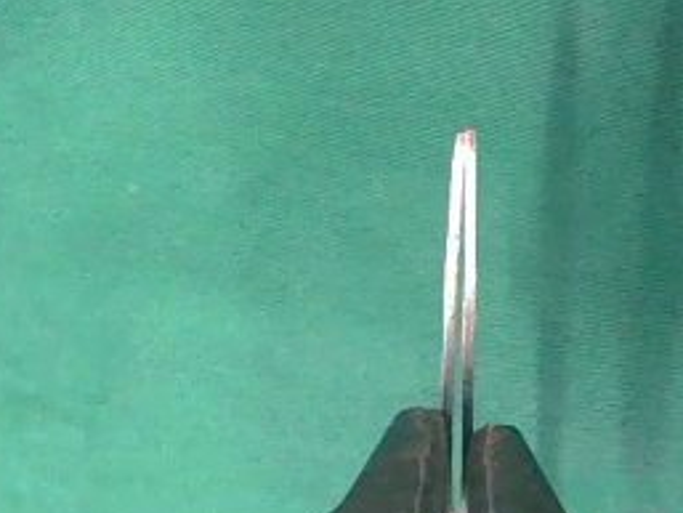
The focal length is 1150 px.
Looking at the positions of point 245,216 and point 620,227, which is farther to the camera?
point 245,216

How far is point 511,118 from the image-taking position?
0.513 feet

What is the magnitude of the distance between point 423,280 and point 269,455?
2.20 inches

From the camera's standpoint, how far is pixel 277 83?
173mm

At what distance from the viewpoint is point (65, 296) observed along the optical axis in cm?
21.9

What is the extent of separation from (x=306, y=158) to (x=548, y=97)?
41 millimetres

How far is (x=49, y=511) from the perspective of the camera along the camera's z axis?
25.6 centimetres

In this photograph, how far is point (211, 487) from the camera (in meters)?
0.227

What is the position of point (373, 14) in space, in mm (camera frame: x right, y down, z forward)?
(5, -33, 159)

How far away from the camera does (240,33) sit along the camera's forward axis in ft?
0.562

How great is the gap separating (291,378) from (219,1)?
66mm

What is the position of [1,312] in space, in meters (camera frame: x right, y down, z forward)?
(-0.064, 0.011, 0.229)

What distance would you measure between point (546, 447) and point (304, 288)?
0.047 m

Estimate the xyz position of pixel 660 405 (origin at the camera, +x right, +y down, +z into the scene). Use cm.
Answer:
(4.8, 2.2, 16.7)

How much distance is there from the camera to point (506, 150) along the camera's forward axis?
159mm

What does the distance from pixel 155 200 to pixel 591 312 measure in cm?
7.6

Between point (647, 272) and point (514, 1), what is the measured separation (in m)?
0.042

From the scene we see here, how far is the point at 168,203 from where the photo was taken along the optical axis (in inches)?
7.67

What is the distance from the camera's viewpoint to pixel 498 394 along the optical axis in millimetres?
181
